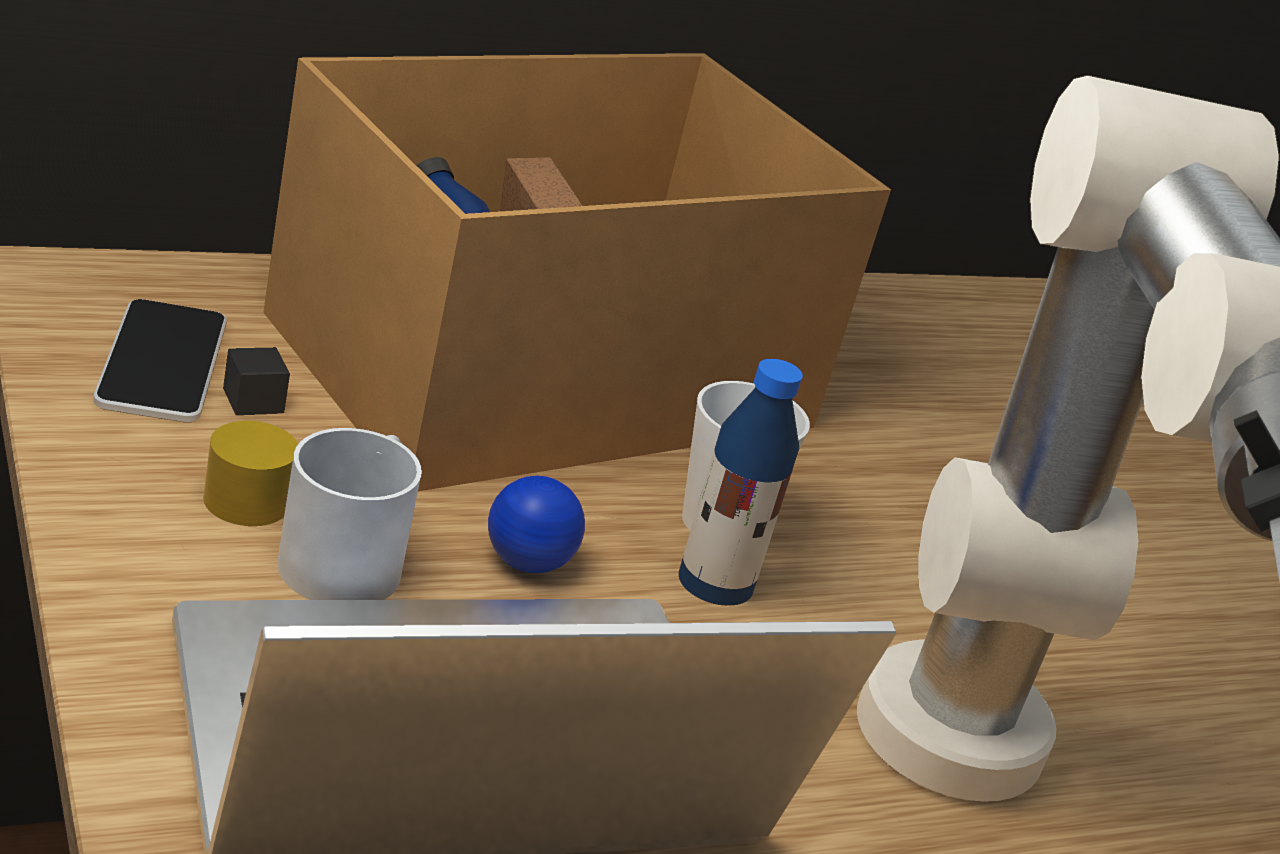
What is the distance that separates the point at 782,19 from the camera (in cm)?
190.2

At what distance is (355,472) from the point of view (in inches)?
48.62

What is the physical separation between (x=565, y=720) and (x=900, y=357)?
0.815 m

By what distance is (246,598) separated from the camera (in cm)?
118.2

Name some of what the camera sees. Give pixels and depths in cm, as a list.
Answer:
- ball [536,524]: 123.3 cm
- bottle [744,490]: 124.4 cm

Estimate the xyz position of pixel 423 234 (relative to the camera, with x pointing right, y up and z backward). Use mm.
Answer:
(-147, 131, -1257)

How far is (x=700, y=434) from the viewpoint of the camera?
1.322m

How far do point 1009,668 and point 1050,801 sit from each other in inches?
4.22

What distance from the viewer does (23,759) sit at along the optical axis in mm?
2090

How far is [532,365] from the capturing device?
1320mm

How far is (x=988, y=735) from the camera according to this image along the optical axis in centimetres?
117.7

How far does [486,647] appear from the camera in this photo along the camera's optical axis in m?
0.882

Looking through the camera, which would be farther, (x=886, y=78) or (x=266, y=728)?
(x=886, y=78)

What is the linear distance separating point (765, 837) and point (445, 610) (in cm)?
25.6

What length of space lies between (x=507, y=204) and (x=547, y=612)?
40.3 centimetres

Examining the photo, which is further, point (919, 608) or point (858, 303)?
point (858, 303)

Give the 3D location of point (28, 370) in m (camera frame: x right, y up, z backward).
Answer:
(-0.445, 0.041, -1.346)

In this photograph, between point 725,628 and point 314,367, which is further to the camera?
point 314,367
